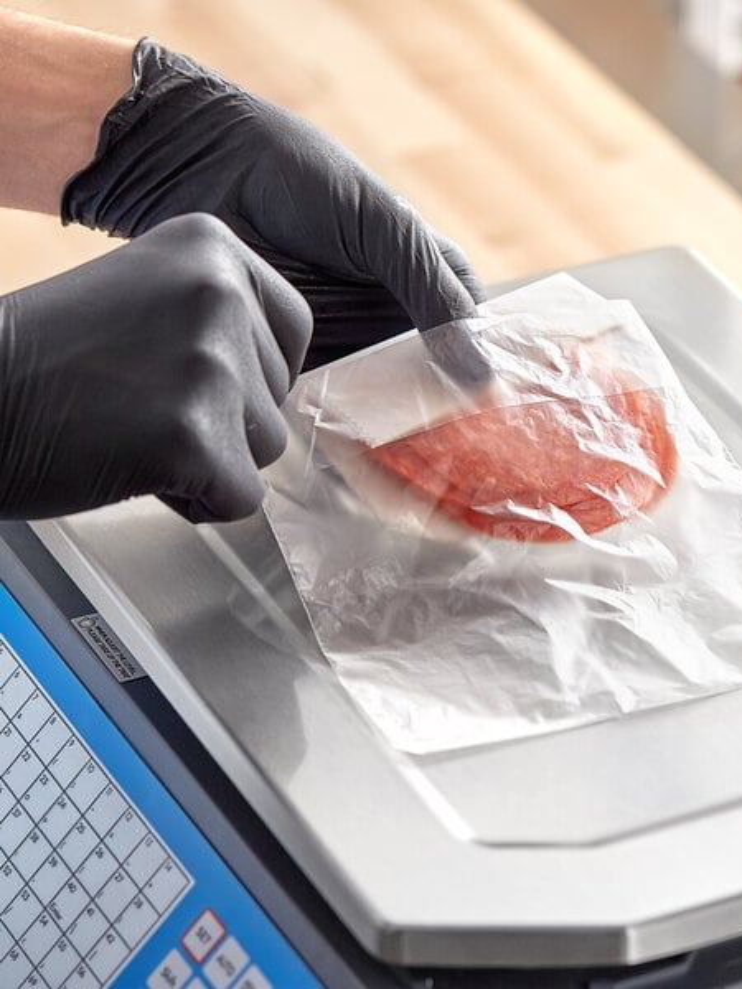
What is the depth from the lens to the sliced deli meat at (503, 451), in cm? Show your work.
Opposite edges: (374, 465), (665, 414)
Actual size across the line of sight ~ 9.5 cm
Size in the image = sqrt((665 - 374)**2 + (465 - 414)**2) = 295 px
Focal length ~ 3620 px
Depth = focal length * actual size / size in the image = 3620 * 9.5 / 295 = 116.6 cm
